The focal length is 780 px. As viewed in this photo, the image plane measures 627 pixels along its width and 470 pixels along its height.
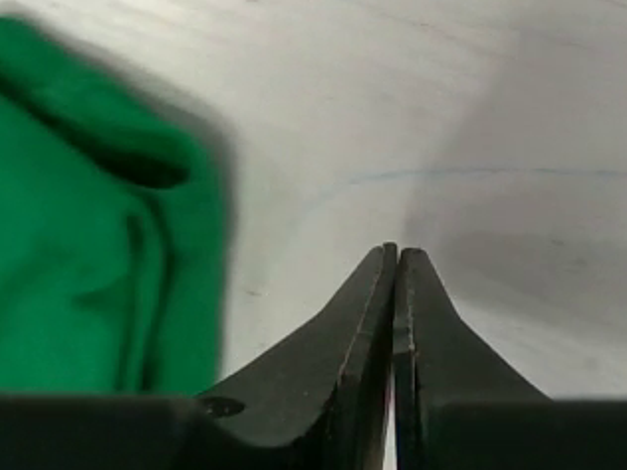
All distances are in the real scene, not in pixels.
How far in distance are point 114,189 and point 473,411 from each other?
0.149m

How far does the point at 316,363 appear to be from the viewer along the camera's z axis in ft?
0.302

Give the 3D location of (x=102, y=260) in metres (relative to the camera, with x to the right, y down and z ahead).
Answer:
(-0.046, 0.005, 0.184)

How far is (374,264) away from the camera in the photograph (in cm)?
13.7

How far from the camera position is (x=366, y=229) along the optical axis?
0.163 meters

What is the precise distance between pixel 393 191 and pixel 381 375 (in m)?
0.071

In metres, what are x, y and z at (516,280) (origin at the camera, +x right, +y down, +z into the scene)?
(0.041, 0.009, 0.153)

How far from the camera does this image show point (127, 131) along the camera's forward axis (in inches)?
6.70

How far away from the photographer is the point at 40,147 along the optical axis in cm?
17.6

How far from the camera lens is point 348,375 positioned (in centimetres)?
8.8

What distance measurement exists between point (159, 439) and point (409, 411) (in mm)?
45

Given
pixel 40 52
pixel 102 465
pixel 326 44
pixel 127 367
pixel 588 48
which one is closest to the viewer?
pixel 102 465

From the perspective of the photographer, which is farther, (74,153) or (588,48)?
(74,153)

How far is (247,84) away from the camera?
0.160 m

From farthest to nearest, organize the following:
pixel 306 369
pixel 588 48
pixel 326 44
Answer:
pixel 326 44
pixel 588 48
pixel 306 369

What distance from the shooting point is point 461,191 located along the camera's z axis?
0.490 ft

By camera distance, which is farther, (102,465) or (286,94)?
(286,94)

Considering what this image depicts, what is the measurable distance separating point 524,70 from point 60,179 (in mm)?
103

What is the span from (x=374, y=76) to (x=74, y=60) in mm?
68

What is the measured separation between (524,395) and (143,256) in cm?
11.5

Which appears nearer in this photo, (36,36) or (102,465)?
(102,465)

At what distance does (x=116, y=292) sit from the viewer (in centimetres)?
18.8

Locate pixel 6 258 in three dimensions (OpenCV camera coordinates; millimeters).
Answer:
(-70, 5, 191)
